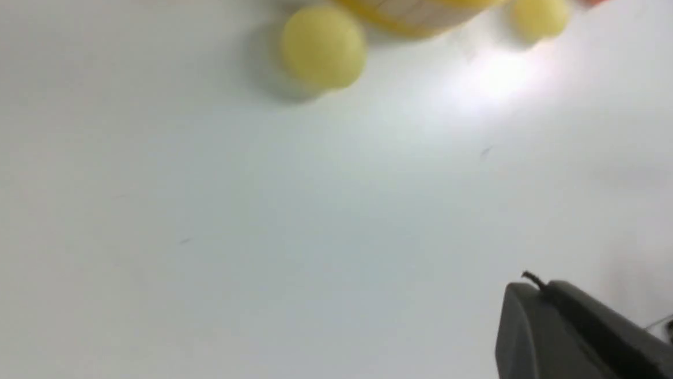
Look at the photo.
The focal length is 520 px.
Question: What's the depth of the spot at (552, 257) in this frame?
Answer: about 443 mm

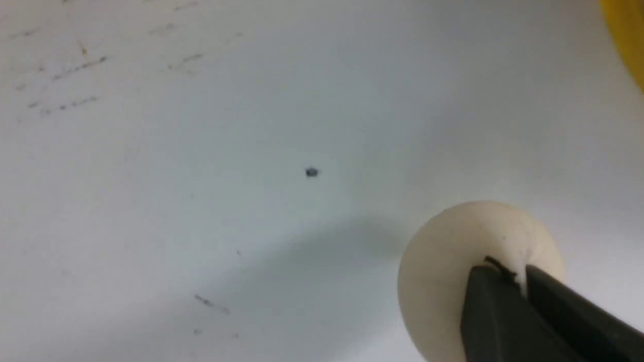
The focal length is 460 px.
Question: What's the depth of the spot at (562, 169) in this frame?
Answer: about 185 mm

